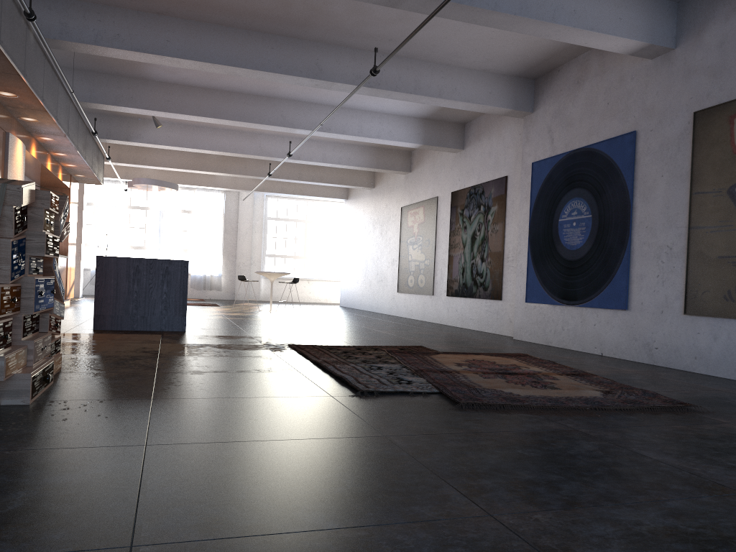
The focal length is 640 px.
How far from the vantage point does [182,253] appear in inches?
854

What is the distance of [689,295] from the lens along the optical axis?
260 inches

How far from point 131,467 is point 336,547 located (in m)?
1.07

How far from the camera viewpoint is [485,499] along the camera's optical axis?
7.43ft

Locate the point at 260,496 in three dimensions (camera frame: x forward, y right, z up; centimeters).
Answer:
(219, -46, -71)

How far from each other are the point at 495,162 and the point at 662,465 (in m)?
8.93

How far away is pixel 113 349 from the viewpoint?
6.19m

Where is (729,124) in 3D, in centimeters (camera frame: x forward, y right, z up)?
(620, 326, 161)

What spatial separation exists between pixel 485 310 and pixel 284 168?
323 inches

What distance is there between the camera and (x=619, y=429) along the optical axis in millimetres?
3554

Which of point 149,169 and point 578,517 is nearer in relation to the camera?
point 578,517

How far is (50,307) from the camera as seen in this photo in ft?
14.4

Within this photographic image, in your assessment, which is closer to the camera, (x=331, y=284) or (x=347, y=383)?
(x=347, y=383)

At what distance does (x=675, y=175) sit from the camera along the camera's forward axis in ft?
22.5

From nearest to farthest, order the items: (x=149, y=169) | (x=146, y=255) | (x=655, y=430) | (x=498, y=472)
(x=498, y=472), (x=655, y=430), (x=149, y=169), (x=146, y=255)

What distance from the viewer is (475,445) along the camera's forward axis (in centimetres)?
303

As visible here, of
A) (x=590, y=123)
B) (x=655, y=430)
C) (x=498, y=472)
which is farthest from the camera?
(x=590, y=123)

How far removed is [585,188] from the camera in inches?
329

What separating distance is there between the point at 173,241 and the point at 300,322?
38.0ft

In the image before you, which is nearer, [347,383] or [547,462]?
[547,462]

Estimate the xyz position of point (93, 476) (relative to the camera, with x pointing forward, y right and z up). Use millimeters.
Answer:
(2324, -1102, -680)

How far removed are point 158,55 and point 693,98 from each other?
6.25m

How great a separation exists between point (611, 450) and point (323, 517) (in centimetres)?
164
